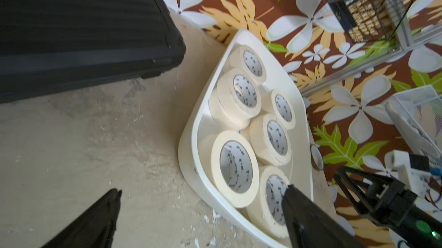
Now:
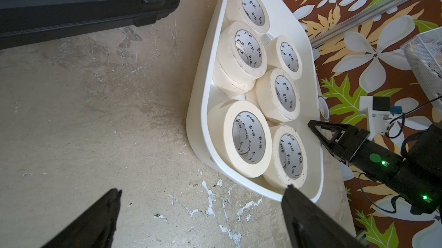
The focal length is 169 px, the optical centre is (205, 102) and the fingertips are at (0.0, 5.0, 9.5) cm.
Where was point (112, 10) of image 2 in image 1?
[124, 67]
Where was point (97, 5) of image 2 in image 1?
[111, 64]
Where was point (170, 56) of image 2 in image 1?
[170, 105]
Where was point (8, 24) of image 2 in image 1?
[31, 82]
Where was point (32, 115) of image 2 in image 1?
[32, 164]
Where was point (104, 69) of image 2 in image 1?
[108, 118]
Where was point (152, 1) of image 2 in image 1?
[159, 61]
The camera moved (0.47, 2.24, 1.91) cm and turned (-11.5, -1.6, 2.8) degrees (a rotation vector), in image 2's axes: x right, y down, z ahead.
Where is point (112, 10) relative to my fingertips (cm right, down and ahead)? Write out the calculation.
Match in image 1: (124, 67)
Lens distortion: small, but non-square pixels can throw off triangulation
Depth by eye ≈ 22.1 cm
Right of the camera ≈ -12.1 cm
Down from the camera ≈ -11.4 cm
Offset = (right, down, depth) - fingertips = (-12.1, -11.4, 22.1) - (0.0, 5.0, 9.5) = (-12.1, -16.4, 12.6) cm
Would the fingertips close on that exact spot? no
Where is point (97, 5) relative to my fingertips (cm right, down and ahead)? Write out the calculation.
Match in image 1: (111, 64)
Lens distortion: small, but non-square pixels can throw off triangulation
Depth by eye ≈ 20.2 cm
Right of the camera ≈ -13.0 cm
Down from the camera ≈ -10.9 cm
Offset = (right, down, depth) - fingertips = (-13.0, -10.9, 20.2) - (0.0, 5.0, 9.5) = (-13.0, -15.9, 10.7) cm
Would the fingertips close on that exact spot? no
